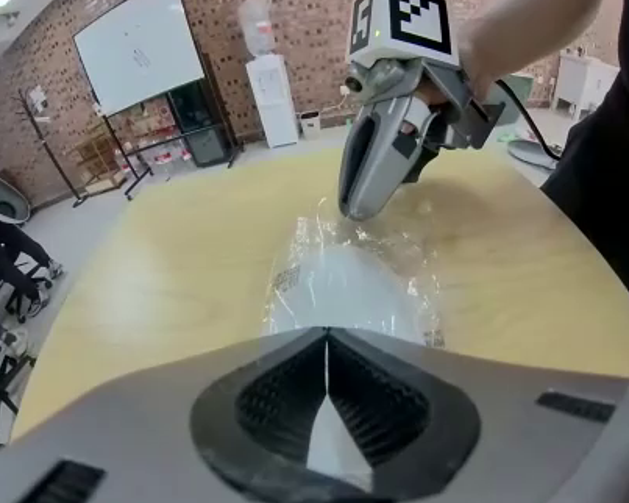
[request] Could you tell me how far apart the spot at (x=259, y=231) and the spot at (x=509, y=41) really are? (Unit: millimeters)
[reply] ~320mm
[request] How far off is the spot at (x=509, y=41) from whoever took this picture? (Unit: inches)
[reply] ~4.9in
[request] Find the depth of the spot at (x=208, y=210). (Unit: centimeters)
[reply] ~29.5cm
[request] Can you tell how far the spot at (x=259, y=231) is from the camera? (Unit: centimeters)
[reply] ~24.9cm
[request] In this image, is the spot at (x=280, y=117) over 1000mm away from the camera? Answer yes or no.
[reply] Yes
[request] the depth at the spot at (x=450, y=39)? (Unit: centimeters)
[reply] ~11.2cm
